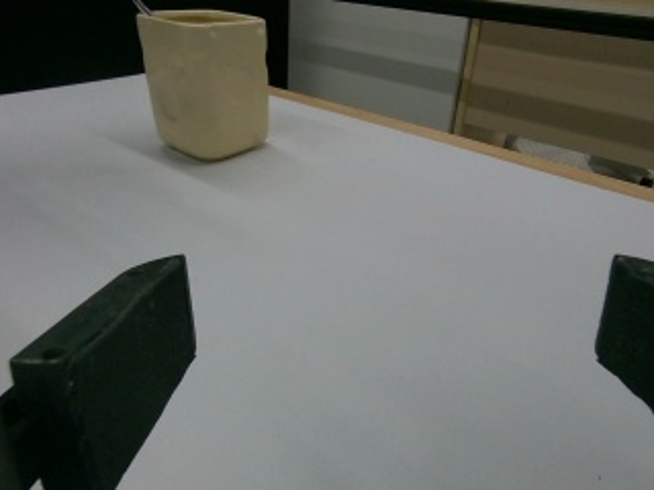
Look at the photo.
What depth would a depth sensor at the camera report for the surface at 624,264? I need it in centimetres. Use a full sentence.
In this image, the depth of the surface at 624,264 is roughly 7.6 cm.
Check whether the surface at 31,162 lies at a greater depth than the surface at 556,115.
no
If I'm looking through this camera, how far away is the surface at 31,192? I need it in centimetres. Use a full sentence.
From the lens, the surface at 31,192 is about 33.1 cm away.
